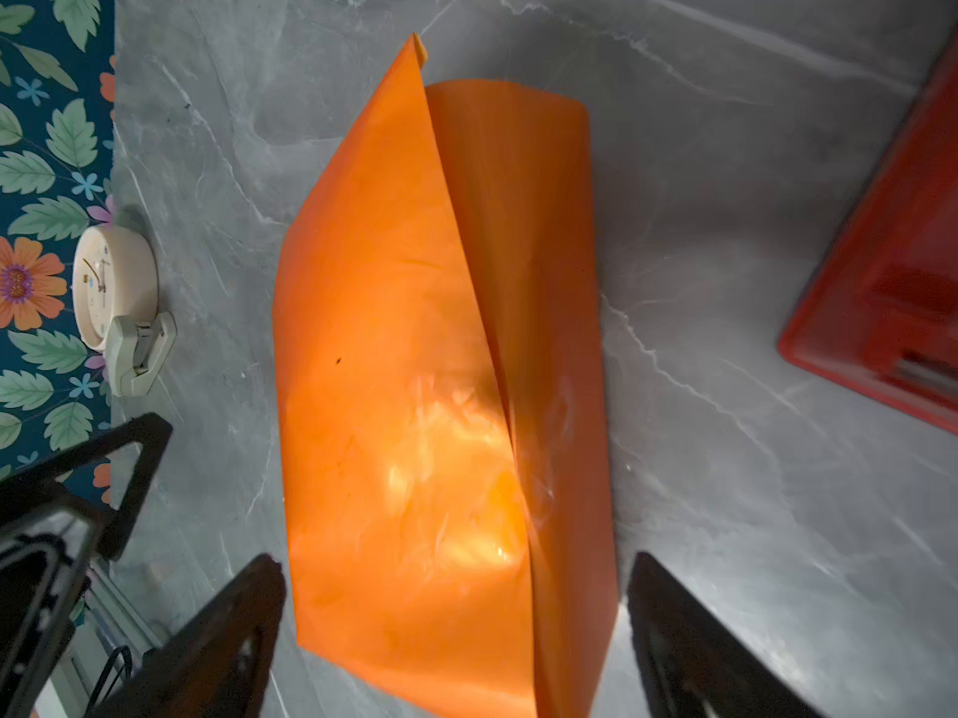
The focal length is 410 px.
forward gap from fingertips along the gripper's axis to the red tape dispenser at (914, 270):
3.4 centimeters.
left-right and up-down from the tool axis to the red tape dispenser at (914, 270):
11.3 centimeters right, then 5.8 centimeters up.
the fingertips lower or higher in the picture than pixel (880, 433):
Lower.
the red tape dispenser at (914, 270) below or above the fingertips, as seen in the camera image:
Above.
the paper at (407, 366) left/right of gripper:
Left.
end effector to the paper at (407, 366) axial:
5.8 centimeters.
